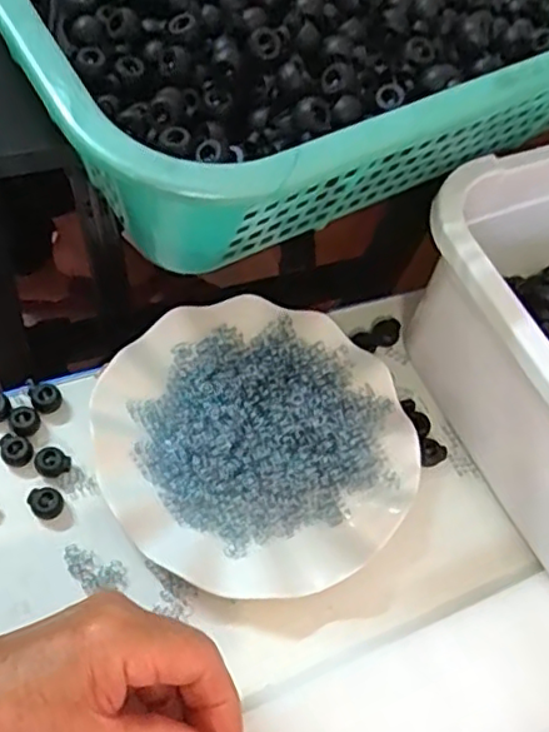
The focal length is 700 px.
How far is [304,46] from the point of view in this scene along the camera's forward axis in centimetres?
36.1

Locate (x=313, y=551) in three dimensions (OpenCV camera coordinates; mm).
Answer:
(21, 105, 381)

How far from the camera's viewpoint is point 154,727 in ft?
0.897

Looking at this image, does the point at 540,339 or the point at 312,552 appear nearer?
the point at 540,339

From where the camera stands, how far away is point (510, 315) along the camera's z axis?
34.6cm

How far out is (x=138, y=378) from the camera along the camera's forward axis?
1.350ft

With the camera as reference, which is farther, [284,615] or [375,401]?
[375,401]

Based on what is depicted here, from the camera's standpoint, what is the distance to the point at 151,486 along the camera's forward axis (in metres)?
0.384

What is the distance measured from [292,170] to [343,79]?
11.8 centimetres

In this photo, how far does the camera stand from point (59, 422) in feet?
1.335

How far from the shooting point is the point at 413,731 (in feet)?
1.152

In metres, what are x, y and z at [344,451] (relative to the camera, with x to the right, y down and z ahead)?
(0.039, 0.052, 0.404)

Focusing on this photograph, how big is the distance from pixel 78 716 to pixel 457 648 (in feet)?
0.723

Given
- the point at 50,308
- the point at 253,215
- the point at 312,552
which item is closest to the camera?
the point at 253,215

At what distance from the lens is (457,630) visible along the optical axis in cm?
38.5

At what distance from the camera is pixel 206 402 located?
0.399m

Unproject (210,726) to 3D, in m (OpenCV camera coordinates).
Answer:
(-0.028, 0.159, 0.286)

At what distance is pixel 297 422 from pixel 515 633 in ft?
0.564

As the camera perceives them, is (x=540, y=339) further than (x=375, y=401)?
No

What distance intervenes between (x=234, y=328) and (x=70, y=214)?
0.610 ft

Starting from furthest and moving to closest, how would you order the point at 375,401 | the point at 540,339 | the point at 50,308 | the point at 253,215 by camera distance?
the point at 50,308 > the point at 375,401 > the point at 540,339 > the point at 253,215

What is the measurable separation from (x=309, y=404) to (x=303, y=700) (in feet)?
0.527

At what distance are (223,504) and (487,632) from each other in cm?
16.5
